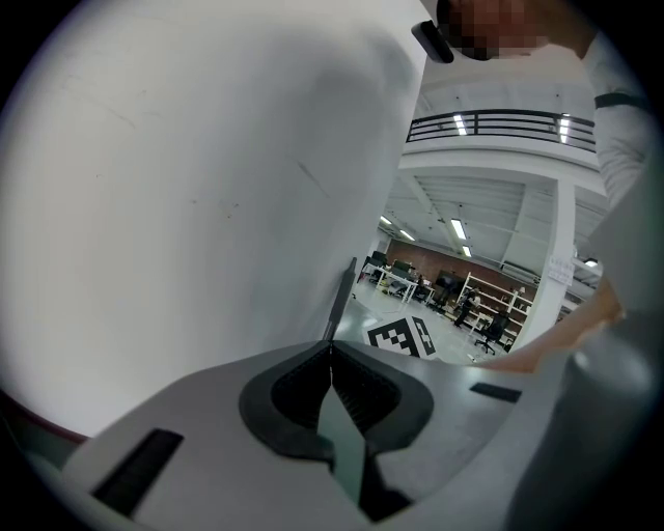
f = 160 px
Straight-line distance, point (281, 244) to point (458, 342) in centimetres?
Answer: 465
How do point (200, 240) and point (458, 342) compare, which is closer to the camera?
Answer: point (200, 240)
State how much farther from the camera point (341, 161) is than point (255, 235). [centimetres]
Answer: 3
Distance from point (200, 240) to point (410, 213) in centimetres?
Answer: 525
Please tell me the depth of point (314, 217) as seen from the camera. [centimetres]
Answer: 22
